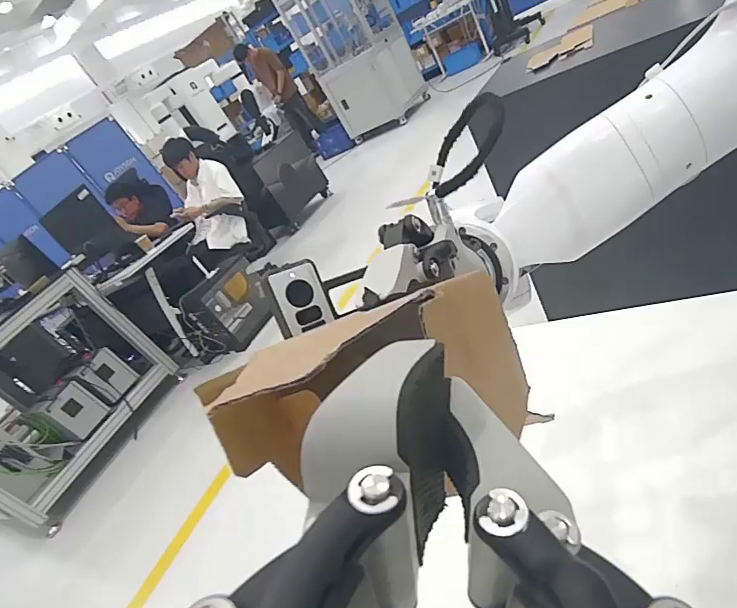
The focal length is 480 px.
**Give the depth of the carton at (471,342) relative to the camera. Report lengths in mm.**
About 193 millimeters

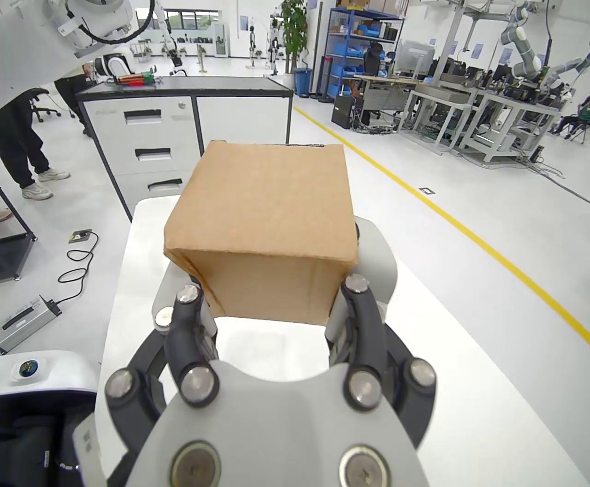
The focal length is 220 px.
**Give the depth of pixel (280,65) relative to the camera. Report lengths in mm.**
About 5072 millimeters

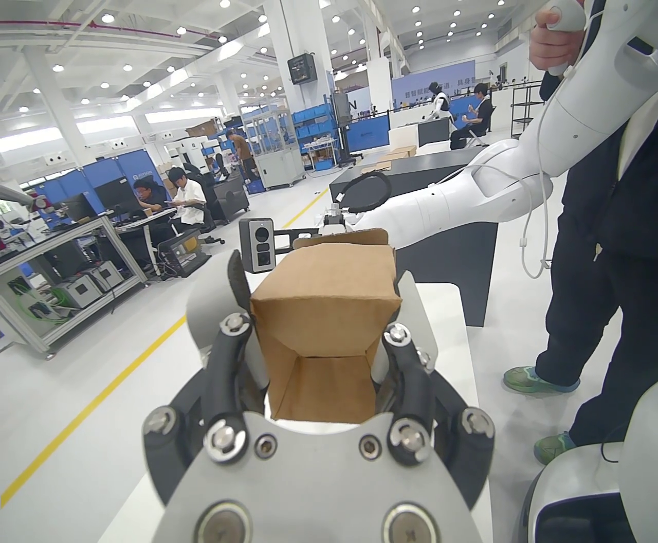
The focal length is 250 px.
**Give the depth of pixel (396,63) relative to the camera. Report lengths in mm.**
About 5746 millimeters

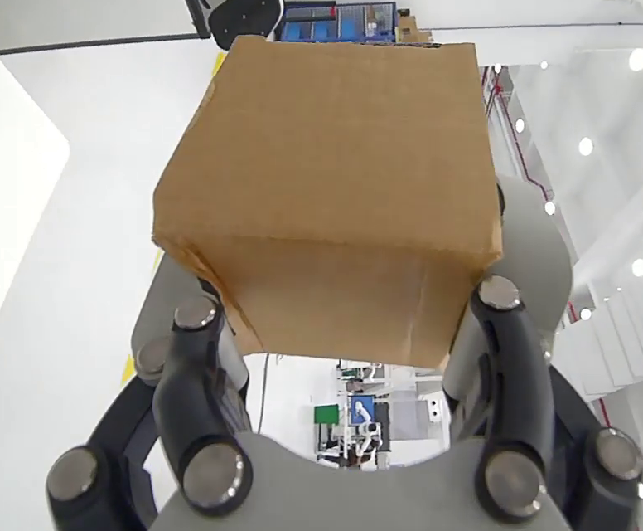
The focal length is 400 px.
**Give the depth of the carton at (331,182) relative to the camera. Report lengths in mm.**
About 91 millimeters

